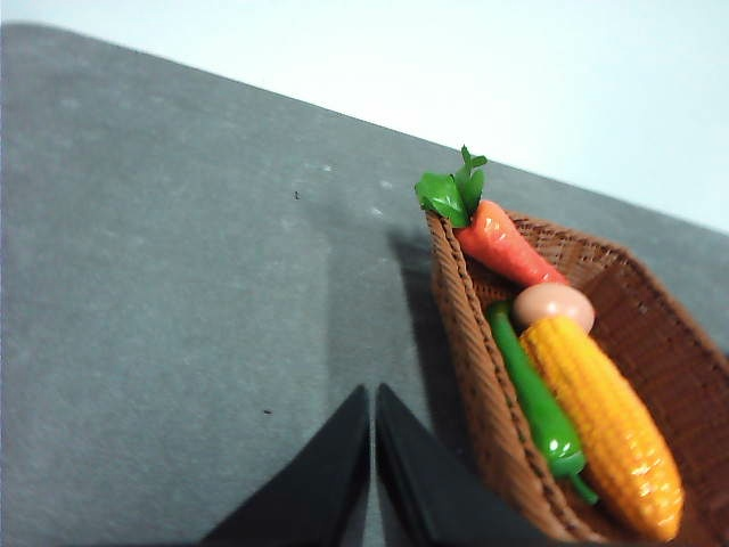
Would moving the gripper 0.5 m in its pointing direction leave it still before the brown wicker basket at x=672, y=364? no
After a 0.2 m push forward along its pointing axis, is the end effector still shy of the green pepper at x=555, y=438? no
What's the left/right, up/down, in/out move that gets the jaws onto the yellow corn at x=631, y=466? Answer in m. right 0.128, down 0.109 and forward 0.104
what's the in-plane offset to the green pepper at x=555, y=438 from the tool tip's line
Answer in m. right 0.093 and down 0.103
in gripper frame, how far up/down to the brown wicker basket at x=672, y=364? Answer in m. down 0.120
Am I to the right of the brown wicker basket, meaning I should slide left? no
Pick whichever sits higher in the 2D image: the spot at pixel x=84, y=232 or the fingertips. the spot at pixel x=84, y=232
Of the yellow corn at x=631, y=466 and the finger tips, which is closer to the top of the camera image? the finger tips
